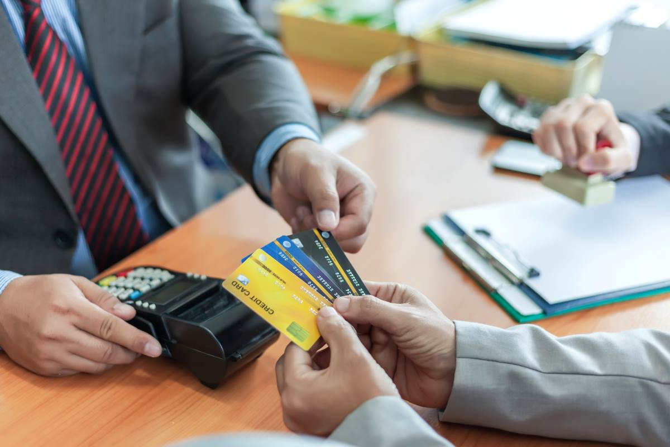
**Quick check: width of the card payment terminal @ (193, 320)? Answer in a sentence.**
To fit around the card payment terminal @ (193, 320), the fingers should spread 7.5 cm.

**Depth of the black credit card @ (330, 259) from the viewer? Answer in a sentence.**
The distance between the lens and the black credit card @ (330, 259) is 80.9 cm.

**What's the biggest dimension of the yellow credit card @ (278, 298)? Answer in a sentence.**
At full length, the yellow credit card @ (278, 298) measures close to 8.1 cm.

